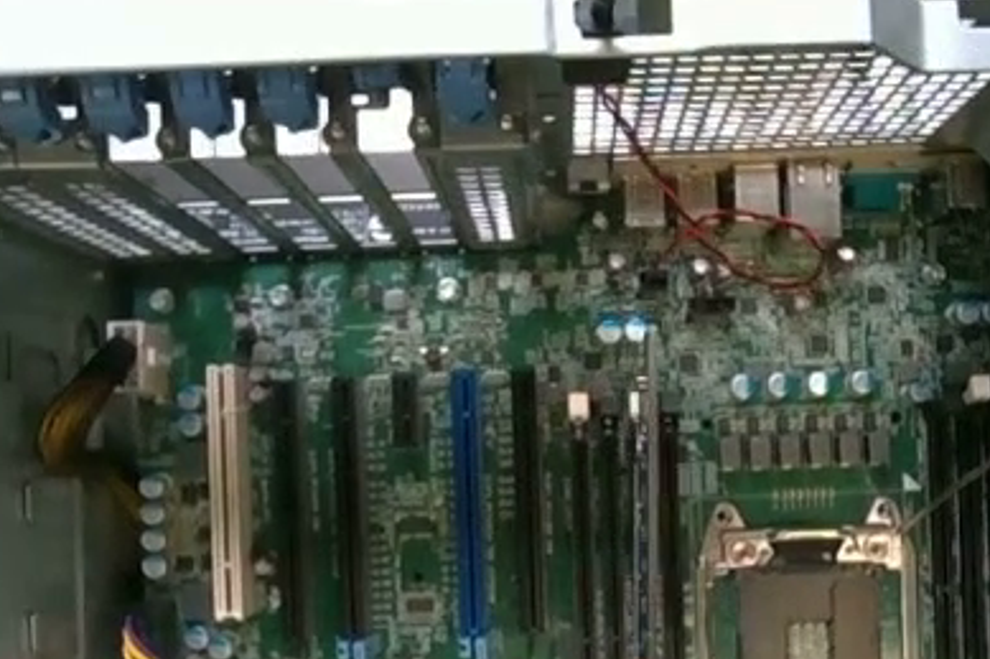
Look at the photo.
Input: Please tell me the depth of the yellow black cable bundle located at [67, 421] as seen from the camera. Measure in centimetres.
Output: I'd estimate 28.1 cm.
